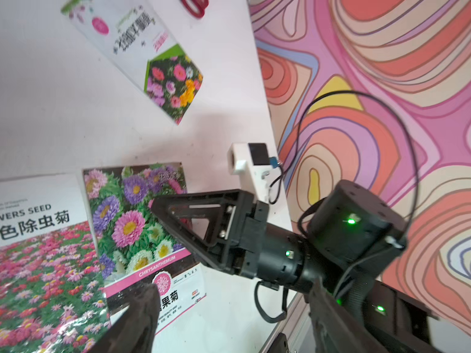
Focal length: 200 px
- lateral correction for the aster packet at pixel (134, 221): Left
- jaw tip to the pink flower-field packet at pixel (18, 277) distance: 17.1 cm
- the aster packet at pixel (134, 221) forward separation from the gripper tips along the approach axis: 11.7 cm
